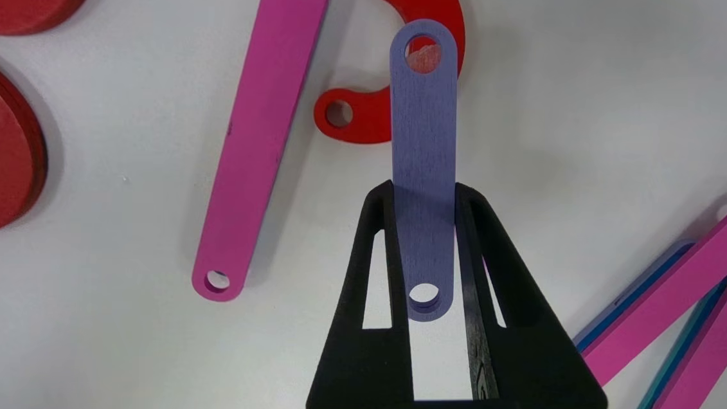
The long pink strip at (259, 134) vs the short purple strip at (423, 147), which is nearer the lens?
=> The short purple strip.
